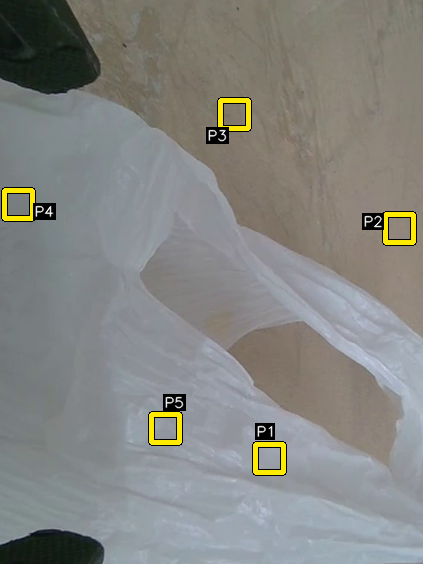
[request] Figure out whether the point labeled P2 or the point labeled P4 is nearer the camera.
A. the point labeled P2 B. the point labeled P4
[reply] B.
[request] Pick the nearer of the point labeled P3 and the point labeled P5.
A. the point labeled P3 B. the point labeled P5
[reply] B.
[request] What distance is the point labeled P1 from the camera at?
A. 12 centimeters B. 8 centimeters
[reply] A.
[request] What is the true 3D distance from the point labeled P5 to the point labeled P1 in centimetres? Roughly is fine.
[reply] 3 centimeters
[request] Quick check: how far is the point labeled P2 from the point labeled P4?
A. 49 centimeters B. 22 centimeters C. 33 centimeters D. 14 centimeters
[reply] B.
